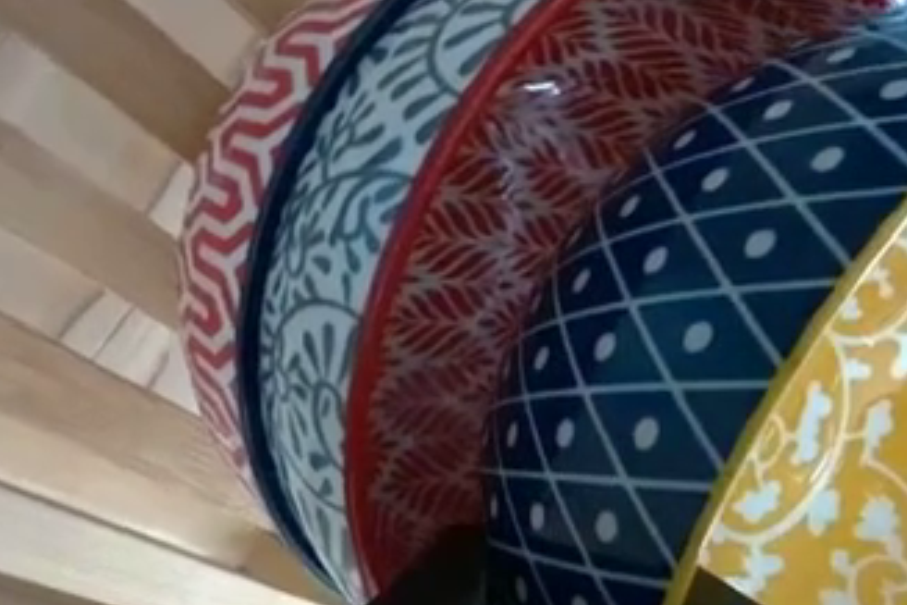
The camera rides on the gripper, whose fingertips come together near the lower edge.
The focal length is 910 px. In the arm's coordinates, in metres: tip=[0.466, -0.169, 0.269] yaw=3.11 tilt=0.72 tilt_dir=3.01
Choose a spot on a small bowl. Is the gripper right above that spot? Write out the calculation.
Small bowl: at (317, 248)
Going straight down, the gripper lands at: (195, 355)
Gap right in the picture ≈ -0.014 m, after correcting for the viewing angle (in raw pixels, the point is right of the landing spot)
Gap up in the picture ≈ 0.038 m
Picture right, in the arm's axes = (cos(yaw), sin(yaw)) = (cos(3.11), sin(3.11)) = (-1.000, 0.032)
Picture up, in the arm's axes = (-sin(yaw), cos(yaw)) = (-0.032, -1.000)
Move = gap right × picture right + gap up × picture up = -0.014 × (-1.000, 0.032) + 0.038 × (-0.032, -1.000) = (0.013, -0.038) m
Target = tip + move = (0.466, -0.169) + (0.013, -0.038) = (0.479, -0.207) m
Length of the move = √(0.013² + (-0.038)²) = 0.040 m
Lined up (within 0.02 m)? 0.040 ≥ 0.02, so no
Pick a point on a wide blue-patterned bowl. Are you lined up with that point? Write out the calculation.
Wide blue-patterned bowl: at (717, 245)
Going straight down, the gripper lands at: (195, 355)
Gap right in the picture ≈ 0.004 m
Gap up in the picture ≈ 0.042 m
Picture right, in the arm's axes = (cos(yaw), sin(yaw)) = (cos(3.11), sin(3.11)) = (-1.000, 0.032)
Picture up, in the arm's axes = (-sin(yaw), cos(yaw)) = (-0.032, -1.000)
Move = gap right × picture right + gap up × picture up = 0.004 × (-1.000, 0.032) + 0.042 × (-0.032, -1.000) = (-0.005, -0.042) m
Target = tip + move = (0.466, -0.169) + (-0.005, -0.042) = (0.461, -0.211) m
Length of the move = √((-0.005)² + (-0.042)²) = 0.042 m
Lined up (within 0.02 m)? 0.042 ≥ 0.02, so no
